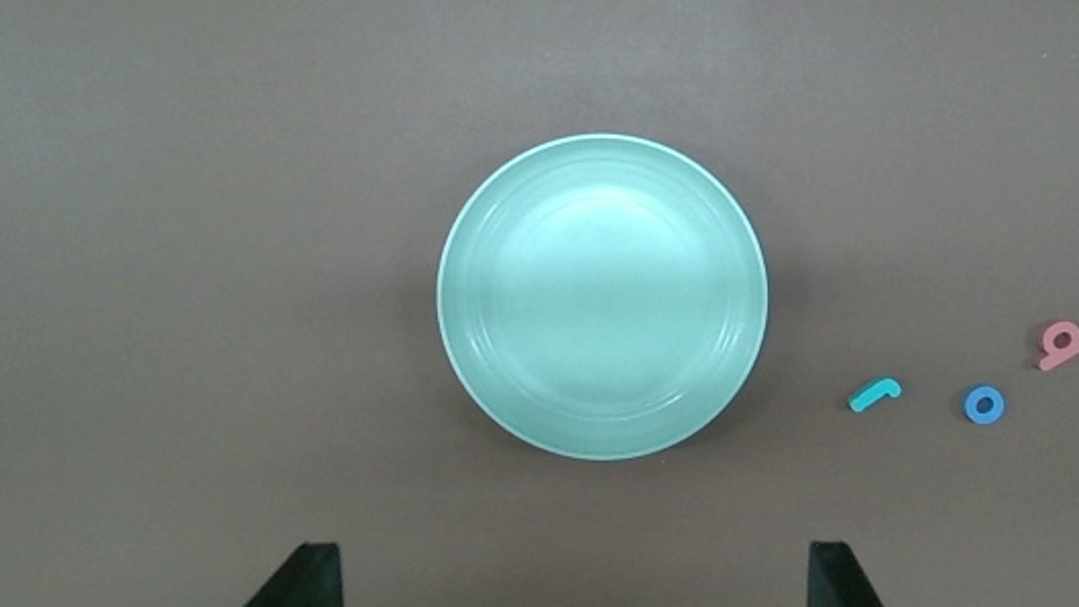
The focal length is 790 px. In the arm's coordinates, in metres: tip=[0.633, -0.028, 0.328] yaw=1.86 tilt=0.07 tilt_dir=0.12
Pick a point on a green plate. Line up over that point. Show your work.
Green plate: at (601, 294)
Going straight down, the gripper lands at: (616, 279)
Gap right in the picture ≈ -0.009 m
Gap up in the picture ≈ -0.010 m
Picture right, in the arm's axes = (cos(yaw), sin(yaw)) = (cos(1.86), sin(1.86)) = (-0.285, 0.958)
Picture up, in the arm's axes = (-sin(yaw), cos(yaw)) = (-0.958, -0.285)
Move = gap right * picture right + gap up * picture up = -0.009 * (-0.285, 0.958) + (-0.010) * (-0.958, -0.285) = (0.012, -0.006) m
Target = tip + move = (0.633, -0.028) + (0.012, -0.006) = (0.645, -0.034) m
Length of the move = sqrt(0.012^2 + (-0.006)^2) = 0.013 m
Lined up already (within 0.02 m)? 0.013 < 0.02, so yes
